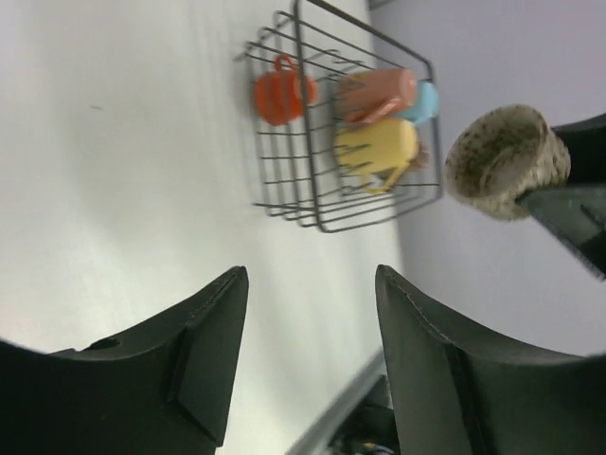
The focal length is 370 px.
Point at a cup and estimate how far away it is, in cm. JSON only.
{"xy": [371, 95], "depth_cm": 54.8}
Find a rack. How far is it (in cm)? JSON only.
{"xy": [335, 206], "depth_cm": 61.1}
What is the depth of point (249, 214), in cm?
45.9
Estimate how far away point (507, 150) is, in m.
0.252
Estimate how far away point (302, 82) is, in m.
0.381
